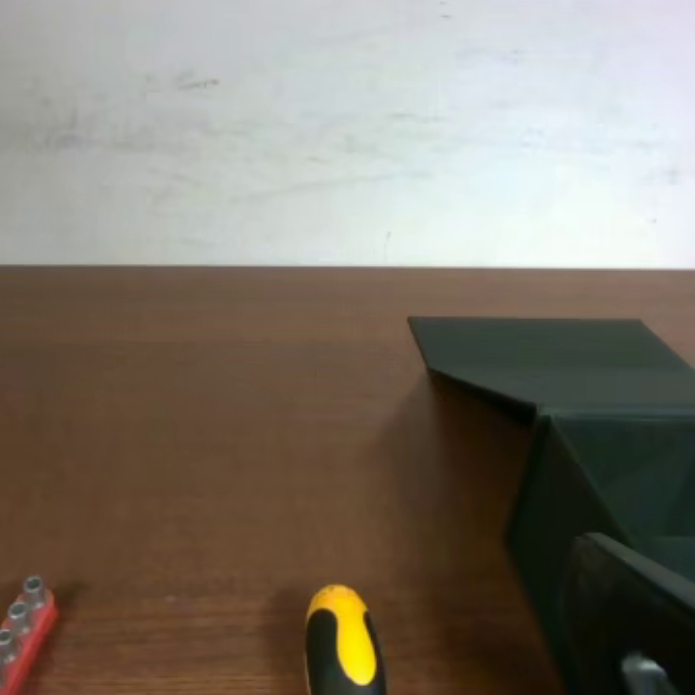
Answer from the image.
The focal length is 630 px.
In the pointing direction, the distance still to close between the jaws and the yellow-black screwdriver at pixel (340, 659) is 8.9 centimeters.
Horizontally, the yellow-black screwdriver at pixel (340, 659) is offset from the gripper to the right.
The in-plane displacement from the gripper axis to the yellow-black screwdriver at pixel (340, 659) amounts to 2.6 centimeters to the right and 13.6 centimeters down.
